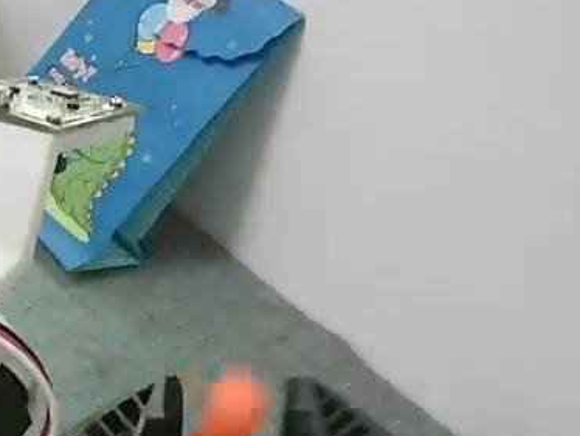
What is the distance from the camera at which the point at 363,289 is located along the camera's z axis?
54.7 cm

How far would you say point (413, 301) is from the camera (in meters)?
0.52

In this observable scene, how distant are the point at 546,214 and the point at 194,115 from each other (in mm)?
254

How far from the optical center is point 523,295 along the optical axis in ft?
1.53

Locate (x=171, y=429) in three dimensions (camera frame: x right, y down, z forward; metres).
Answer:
(-0.020, 0.036, 0.115)

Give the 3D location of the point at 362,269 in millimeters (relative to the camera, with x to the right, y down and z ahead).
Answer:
(56, 40, 545)

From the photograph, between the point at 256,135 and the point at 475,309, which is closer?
the point at 475,309

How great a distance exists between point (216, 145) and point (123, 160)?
107mm

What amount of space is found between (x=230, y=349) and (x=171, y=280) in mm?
82

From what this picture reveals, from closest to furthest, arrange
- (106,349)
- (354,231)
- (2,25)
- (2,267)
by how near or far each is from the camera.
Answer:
(2,267) < (106,349) < (354,231) < (2,25)

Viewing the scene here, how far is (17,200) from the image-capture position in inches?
6.74

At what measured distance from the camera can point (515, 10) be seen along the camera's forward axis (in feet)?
1.43

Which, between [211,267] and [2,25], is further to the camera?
[2,25]

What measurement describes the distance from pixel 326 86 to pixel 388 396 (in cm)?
23.3

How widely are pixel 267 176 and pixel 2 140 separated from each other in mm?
415

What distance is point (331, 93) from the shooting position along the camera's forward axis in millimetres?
532

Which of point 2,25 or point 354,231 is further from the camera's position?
point 2,25

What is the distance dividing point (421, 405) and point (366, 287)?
9.6 cm

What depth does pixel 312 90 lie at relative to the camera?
542 mm

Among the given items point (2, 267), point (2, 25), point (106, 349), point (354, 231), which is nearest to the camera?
point (2, 267)

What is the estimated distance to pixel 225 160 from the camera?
61.6 cm

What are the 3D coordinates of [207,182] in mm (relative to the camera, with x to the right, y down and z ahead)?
(-76, -33, 637)

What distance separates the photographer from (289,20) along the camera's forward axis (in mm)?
524
